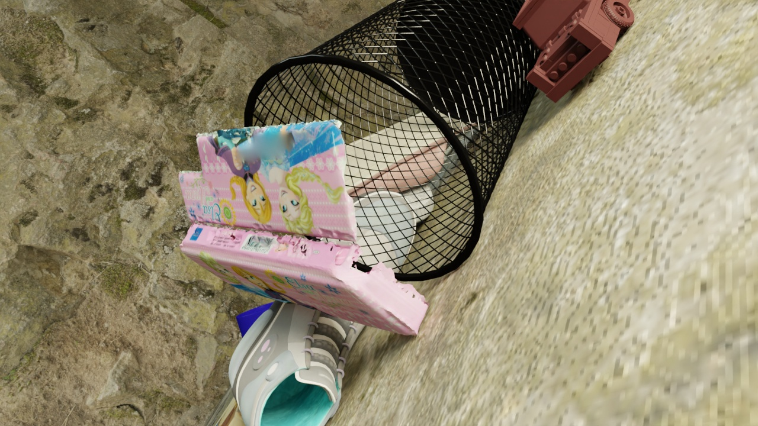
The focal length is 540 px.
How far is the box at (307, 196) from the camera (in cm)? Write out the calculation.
Edge pixels: (197, 138), (416, 333)
Real size ~ 22.0 cm
Size in pixels = sqrt((416 - 197)**2 + (333 - 138)**2) = 293 px
Depth = focal length * real size / size in pixels = 540 * 22.0 / 293 = 40.5 cm
